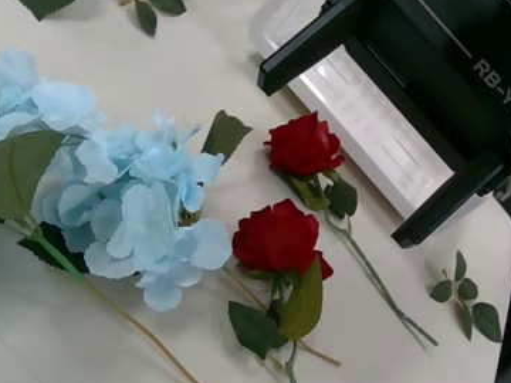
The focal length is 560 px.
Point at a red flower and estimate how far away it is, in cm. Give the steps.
Location: (283, 236)
Edges: (280, 271), (290, 200)
Span in the image = √((290 - 280)² + (271 - 200)²) = 72 px
True span ≈ 6.5 cm
Depth = focal length · true span / span in the image = 560 · 6.5 / 72 = 50.6 cm
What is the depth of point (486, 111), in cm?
26.7
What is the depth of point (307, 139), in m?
0.594
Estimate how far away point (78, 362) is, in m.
0.359
